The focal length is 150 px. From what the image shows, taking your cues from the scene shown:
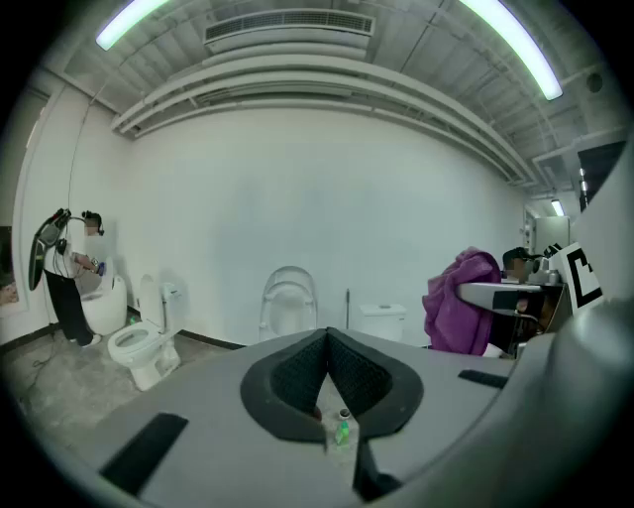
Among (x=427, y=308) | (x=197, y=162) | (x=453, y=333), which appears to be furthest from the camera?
(x=197, y=162)

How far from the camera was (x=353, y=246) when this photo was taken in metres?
1.300

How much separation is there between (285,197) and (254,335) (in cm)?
134.5

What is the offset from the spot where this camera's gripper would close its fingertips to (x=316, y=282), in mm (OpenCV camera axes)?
(-73, 198, 1187)

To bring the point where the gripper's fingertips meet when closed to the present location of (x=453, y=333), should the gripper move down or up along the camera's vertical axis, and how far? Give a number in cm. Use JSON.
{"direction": "down", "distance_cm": 3.7}

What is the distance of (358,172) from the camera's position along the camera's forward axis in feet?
4.147

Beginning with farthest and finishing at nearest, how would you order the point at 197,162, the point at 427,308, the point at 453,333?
the point at 197,162 → the point at 427,308 → the point at 453,333

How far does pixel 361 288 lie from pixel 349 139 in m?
1.424

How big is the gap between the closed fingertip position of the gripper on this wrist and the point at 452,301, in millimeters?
142

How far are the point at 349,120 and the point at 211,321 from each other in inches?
98.64

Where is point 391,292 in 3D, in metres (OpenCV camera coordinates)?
(0.647, 0.370, 1.342)

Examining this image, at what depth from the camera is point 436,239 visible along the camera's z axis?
1.346 m

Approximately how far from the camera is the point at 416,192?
4.293 feet

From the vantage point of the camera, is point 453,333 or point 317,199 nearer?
point 453,333

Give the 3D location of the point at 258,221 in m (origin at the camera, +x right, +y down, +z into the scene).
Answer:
(-0.577, -0.279, 1.241)

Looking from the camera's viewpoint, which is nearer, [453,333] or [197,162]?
[453,333]

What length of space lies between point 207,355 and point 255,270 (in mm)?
1028

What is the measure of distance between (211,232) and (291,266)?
91.6 cm

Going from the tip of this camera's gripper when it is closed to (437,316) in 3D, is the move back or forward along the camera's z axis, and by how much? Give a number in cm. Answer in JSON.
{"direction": "forward", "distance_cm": 4.3}

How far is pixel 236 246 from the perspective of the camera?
1243mm

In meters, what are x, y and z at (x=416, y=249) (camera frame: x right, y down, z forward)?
(0.905, -0.039, 1.337)

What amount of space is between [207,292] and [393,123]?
264.0 centimetres

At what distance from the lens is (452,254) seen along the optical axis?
4.488ft

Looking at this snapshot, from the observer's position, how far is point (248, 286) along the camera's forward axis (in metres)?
1.270

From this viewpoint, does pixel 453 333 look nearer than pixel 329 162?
Yes

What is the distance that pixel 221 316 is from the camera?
4.157 feet

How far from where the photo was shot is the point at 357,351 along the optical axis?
0.075m
